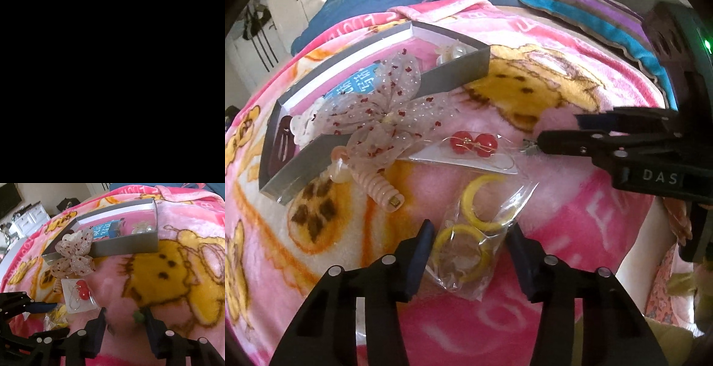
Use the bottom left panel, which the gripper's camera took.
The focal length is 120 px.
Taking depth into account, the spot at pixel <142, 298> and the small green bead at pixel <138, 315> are 28 millimeters apart.
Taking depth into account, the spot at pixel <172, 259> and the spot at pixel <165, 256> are 12 millimeters apart.
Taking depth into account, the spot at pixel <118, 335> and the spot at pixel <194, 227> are 245 millimeters apart.
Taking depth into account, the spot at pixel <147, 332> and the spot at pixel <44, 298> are 210 millimeters apart.
